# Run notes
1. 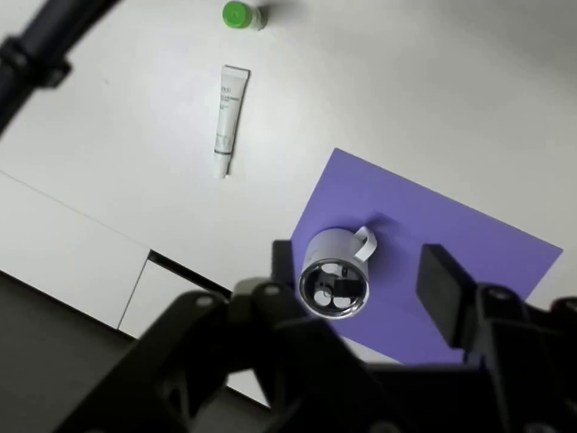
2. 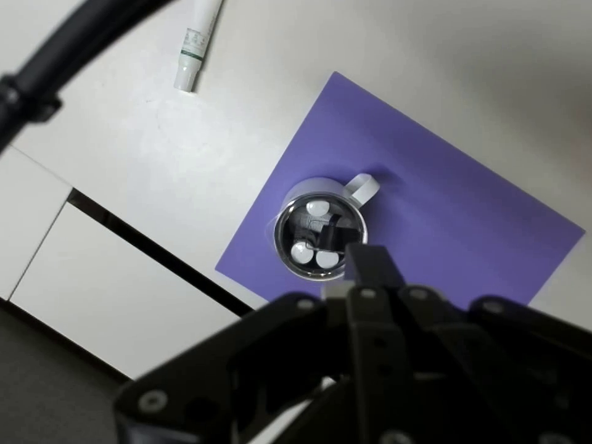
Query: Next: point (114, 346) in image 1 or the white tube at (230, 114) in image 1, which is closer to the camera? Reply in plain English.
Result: The white tube at (230, 114) in image 1, by the look of it.
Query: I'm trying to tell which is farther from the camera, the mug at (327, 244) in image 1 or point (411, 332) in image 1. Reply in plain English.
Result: Point (411, 332) in image 1 is further.
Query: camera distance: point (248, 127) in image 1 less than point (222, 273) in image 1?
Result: yep
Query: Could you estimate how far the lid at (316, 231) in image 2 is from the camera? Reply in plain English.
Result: The lid at (316, 231) in image 2 sits about 0.424m away.
